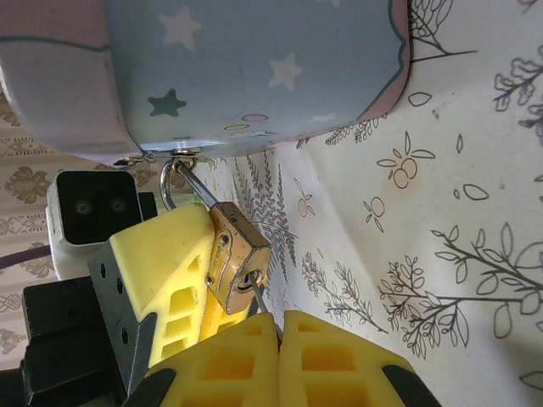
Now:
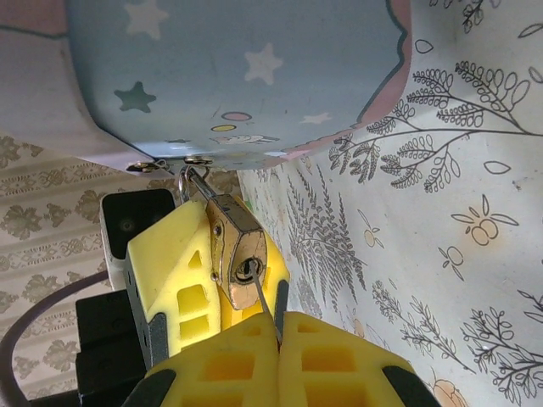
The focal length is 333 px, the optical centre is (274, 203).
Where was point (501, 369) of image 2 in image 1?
[410, 322]
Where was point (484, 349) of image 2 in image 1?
[397, 304]
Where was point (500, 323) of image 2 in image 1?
[413, 271]
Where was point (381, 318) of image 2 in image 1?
[308, 294]
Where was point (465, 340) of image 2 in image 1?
[381, 299]
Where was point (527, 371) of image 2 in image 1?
[433, 319]
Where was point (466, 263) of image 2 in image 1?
[386, 212]
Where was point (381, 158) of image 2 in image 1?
hidden
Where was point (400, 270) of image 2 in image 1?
[328, 236]
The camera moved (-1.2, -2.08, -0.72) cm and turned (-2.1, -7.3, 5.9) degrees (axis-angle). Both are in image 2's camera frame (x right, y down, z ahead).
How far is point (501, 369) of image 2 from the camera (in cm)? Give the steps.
Match in image 1: (410, 322)
Lens distortion: small
Without the rotation = (410, 322) rotated by (2.1, 7.3, -5.9) degrees = (472, 298)
Parallax in y = 298 - 369 = -71 px
Pixels from centre = 298 - 203 = 95 px
Depth = (focal length × move down - pixels from centre × move ahead) / parallax = (333 × (-2.08) - 95 × (-0.72)) / (-71) = (-692.64 - (-68.4)) / (-71) = -624.24 / (-71) = 8.8 cm
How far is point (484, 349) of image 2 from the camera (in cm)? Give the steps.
Match in image 1: (397, 304)
Lens distortion: small
Without the rotation = (397, 304) rotated by (2.1, 7.3, -5.9) degrees = (456, 280)
Parallax in y = 280 - 349 = -69 px
Pixels from centre = 280 - 203 = 77 px
Depth = (focal length × move down - pixels from centre × move ahead) / parallax = (333 × (-2.08) - 77 × (-0.72)) / (-69) = (-692.64 - (-55.44)) / (-69) = -637.2 / (-69) = 9.2 cm
